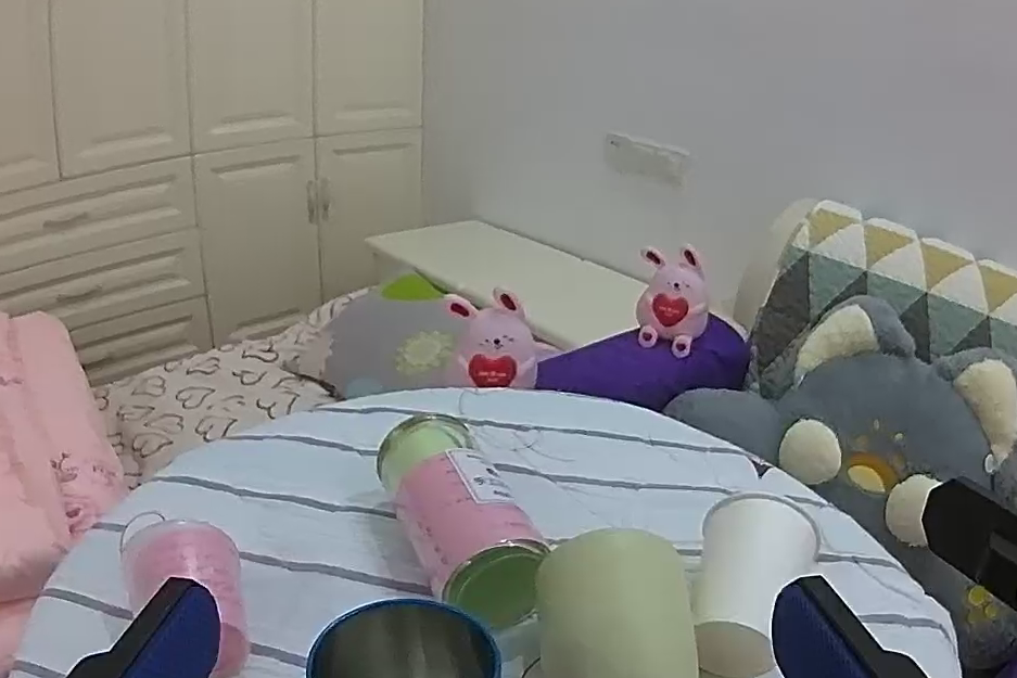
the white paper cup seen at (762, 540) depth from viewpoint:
33cm
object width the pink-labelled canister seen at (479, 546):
6cm
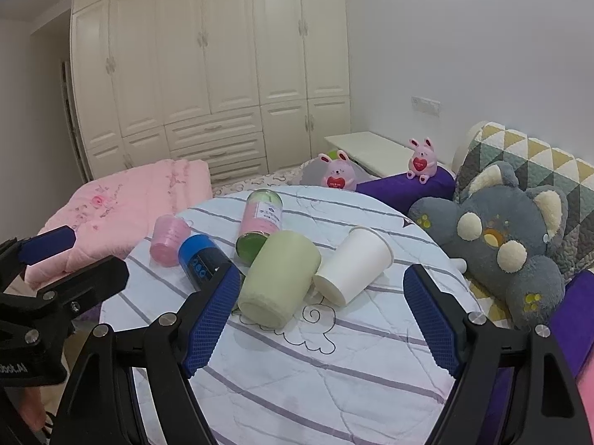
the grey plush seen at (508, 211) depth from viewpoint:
61cm
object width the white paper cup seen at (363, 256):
6cm
